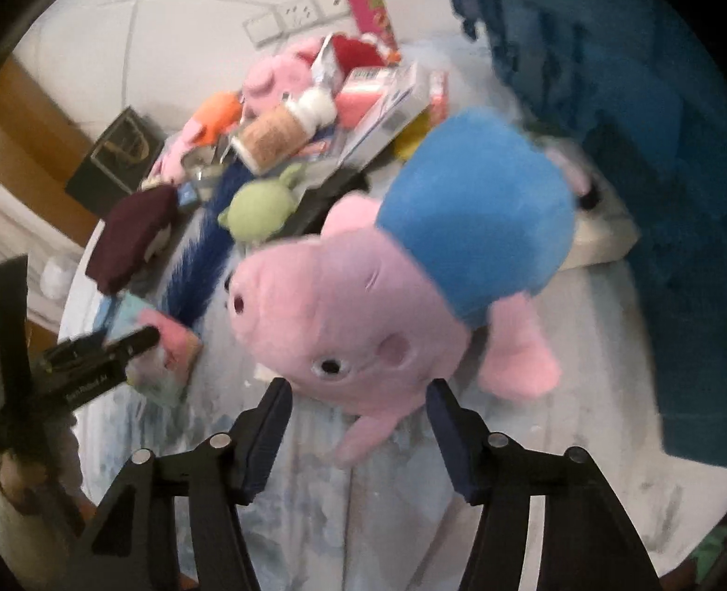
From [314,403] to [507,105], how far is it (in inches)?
14.91

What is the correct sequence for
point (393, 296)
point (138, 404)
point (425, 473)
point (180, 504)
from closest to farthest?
point (393, 296) < point (425, 473) < point (180, 504) < point (138, 404)

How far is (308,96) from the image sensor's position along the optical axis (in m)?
0.23

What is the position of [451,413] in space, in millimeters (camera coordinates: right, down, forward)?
(29, 39, 87)

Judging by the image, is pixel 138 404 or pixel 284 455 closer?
pixel 284 455

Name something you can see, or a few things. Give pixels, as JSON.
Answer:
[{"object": "blue dress", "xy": [478, 215]}]

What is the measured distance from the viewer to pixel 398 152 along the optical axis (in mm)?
248

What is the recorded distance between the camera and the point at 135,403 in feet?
0.78

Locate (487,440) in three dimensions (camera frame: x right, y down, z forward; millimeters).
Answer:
(37, 42, 71)

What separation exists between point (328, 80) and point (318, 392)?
276 mm

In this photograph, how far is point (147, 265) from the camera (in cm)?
27.5

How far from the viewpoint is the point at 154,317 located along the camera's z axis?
200mm

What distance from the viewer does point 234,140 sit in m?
0.22

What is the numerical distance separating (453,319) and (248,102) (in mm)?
317

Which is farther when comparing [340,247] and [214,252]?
[214,252]

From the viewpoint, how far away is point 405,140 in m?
0.24

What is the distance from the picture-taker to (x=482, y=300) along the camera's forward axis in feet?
0.37

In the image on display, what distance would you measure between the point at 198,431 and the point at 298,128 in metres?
0.29
